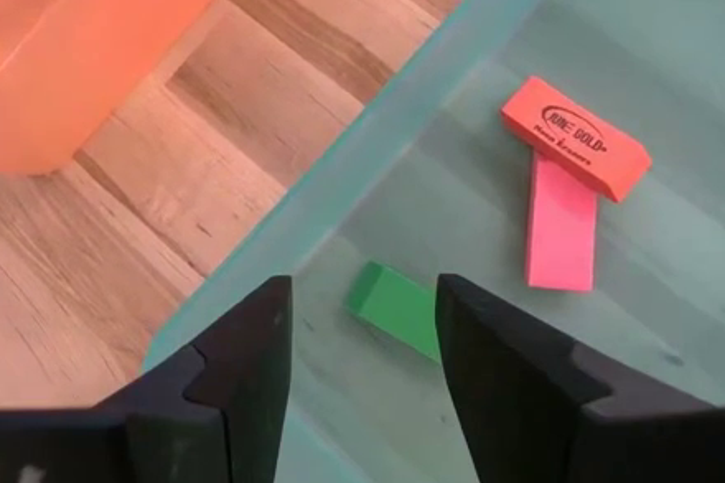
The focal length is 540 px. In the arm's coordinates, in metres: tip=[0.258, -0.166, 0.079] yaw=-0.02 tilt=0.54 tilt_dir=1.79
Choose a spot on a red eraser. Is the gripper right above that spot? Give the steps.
Red eraser: at (579, 139)
Going straight down, the gripper lands at: (381, 295)
Gap right in the image: about 0.068 m
Gap up in the image: about 0.053 m
Image right, in the arm's axes = (cos(yaw), sin(yaw)) = (cos(-0.02), sin(-0.02)) = (1.000, -0.020)
Image up, in the arm's axes = (-sin(yaw), cos(yaw)) = (0.020, 1.000)
Move = gap right * image right + gap up * image up = 0.068 * (1.000, -0.020) + 0.053 * (0.020, 1.000) = (0.069, 0.052) m
New position = tip + move = (0.258, -0.166) + (0.069, 0.052) = (0.327, -0.114) m
Length of the move = sqrt(0.069^2 + 0.052^2) = 0.086 m
Lined up (within 0.02 m)? 0.086 >= 0.02, so no
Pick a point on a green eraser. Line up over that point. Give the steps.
Green eraser: at (396, 312)
Going straight down, the gripper lands at: (381, 295)
Gap right in the image: about 0.005 m
Gap up in the image: about -0.006 m
Image right, in the arm's axes = (cos(yaw), sin(yaw)) = (cos(-0.02), sin(-0.02)) = (1.000, -0.020)
Image up, in the arm's axes = (-sin(yaw), cos(yaw)) = (0.020, 1.000)
Move = gap right * image right + gap up * image up = 0.005 * (1.000, -0.020) + (-0.006) * (0.020, 1.000) = (0.005, -0.006) m
New position = tip + move = (0.258, -0.166) + (0.005, -0.006) = (0.263, -0.172) m
Length of the move = sqrt(0.005^2 + (-0.006)^2) = 0.008 m
Lined up before the move (within 0.02 m)? 0.008 < 0.02, so yes
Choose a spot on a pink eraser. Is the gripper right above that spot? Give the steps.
Pink eraser: at (559, 225)
Going straight down, the gripper lands at: (381, 295)
Gap right in the image: about 0.062 m
Gap up in the image: about 0.024 m
Image right, in the arm's axes = (cos(yaw), sin(yaw)) = (cos(-0.02), sin(-0.02)) = (1.000, -0.020)
Image up, in the arm's axes = (-sin(yaw), cos(yaw)) = (0.020, 1.000)
Move = gap right * image right + gap up * image up = 0.062 * (1.000, -0.020) + 0.024 * (0.020, 1.000) = (0.062, 0.023) m
New position = tip + move = (0.258, -0.166) + (0.062, 0.023) = (0.320, -0.143) m
Length of the move = sqrt(0.062^2 + 0.023^2) = 0.066 m
Lined up (within 0.02 m)? 0.066 >= 0.02, so no
